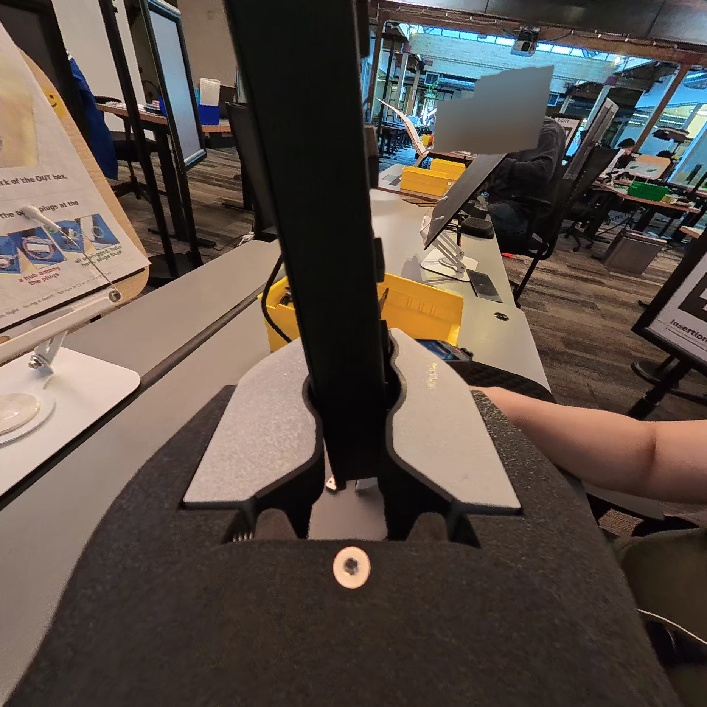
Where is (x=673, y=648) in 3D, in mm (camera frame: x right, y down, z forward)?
(309, 285, 292)

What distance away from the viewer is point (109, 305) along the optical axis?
12.36 inches

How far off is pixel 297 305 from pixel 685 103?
832.0 cm

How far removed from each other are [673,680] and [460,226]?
1.442 metres

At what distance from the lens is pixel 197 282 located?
0.642 meters

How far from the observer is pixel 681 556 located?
0.335 meters

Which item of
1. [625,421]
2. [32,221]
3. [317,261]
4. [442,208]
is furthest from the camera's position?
[442,208]

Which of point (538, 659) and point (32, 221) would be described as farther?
point (32, 221)

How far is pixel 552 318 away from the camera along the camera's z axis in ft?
7.646

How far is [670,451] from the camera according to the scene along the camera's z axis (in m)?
0.361

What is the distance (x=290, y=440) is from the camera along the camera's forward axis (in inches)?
2.99

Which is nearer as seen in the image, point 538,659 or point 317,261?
point 538,659

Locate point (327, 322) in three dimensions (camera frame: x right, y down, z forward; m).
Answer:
(-0.007, -0.008, 0.076)

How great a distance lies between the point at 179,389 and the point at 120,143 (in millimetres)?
3130

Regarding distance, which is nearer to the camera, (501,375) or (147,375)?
(147,375)

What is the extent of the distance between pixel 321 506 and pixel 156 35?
3.162 ft

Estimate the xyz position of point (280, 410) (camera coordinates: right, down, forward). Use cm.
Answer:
(-2.0, 1.6, 8.5)

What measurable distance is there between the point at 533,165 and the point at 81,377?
2145 mm

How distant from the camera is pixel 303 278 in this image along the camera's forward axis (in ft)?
0.230

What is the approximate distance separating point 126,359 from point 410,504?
505mm

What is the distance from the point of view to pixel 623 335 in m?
2.295

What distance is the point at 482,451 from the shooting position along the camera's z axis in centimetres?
7.4

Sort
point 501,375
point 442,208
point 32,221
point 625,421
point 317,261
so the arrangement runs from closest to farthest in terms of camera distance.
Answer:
1. point 317,261
2. point 32,221
3. point 625,421
4. point 501,375
5. point 442,208
